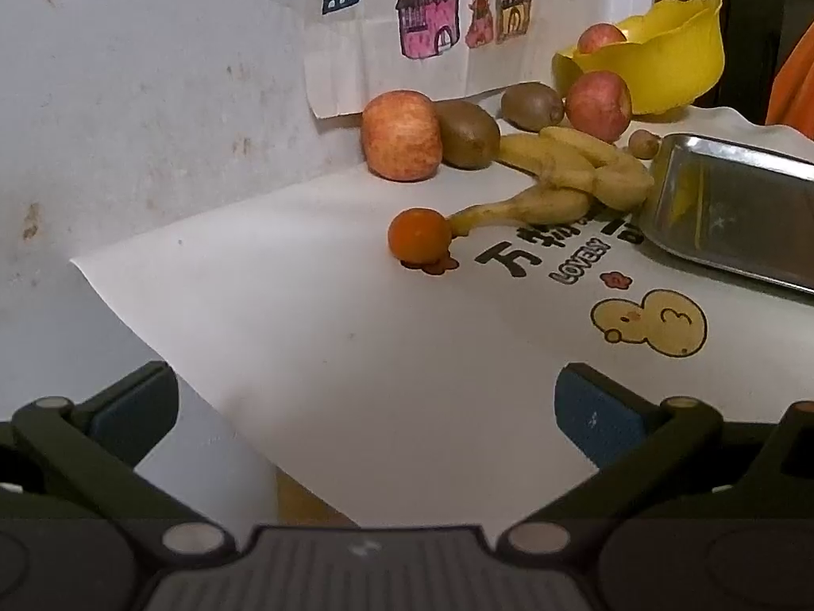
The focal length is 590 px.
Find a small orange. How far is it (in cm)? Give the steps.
Position in the image: (421, 234)
Edge pixels: (387, 237), (451, 237)
Span in pixels = 451 - 387 = 64 px
Physical span: about 3.5 cm
Depth = focal length * physical span / span in pixels = 590 * 3.5 / 64 = 32.3 cm
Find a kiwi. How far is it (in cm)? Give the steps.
Position in the image: (469, 134)
Edge pixels: (464, 100), (474, 168)
Span in pixels = sqrt((474 - 464)^2 + (168 - 100)^2) = 69 px
Physical span: about 5.4 cm
Depth = focal length * physical span / span in pixels = 590 * 5.4 / 69 = 46.2 cm
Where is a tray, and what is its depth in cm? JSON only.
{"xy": [769, 216], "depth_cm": 39.6}
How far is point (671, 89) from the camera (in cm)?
57.7
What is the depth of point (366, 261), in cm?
32.5
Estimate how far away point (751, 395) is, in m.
0.219
